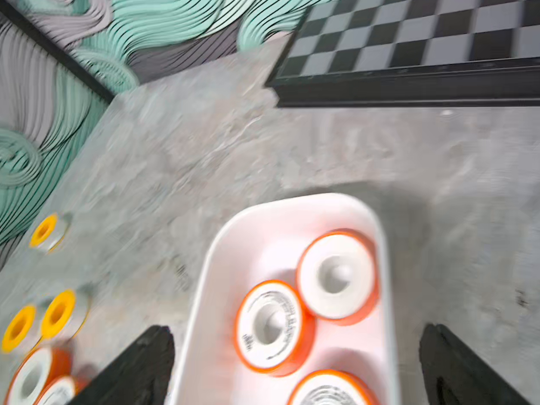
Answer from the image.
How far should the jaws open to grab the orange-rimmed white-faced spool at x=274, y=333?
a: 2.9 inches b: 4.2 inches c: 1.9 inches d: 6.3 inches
a
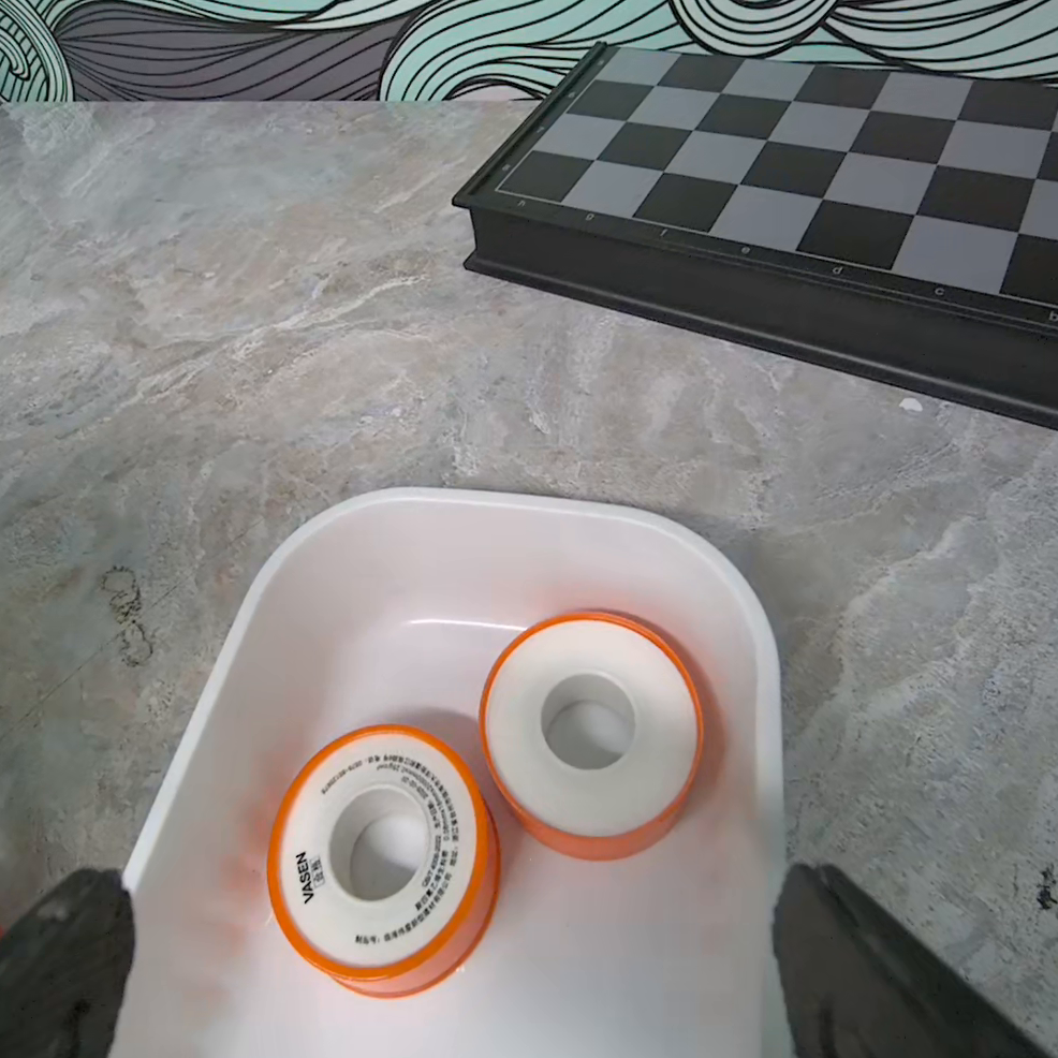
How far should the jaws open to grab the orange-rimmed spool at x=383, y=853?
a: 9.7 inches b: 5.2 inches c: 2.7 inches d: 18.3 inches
c
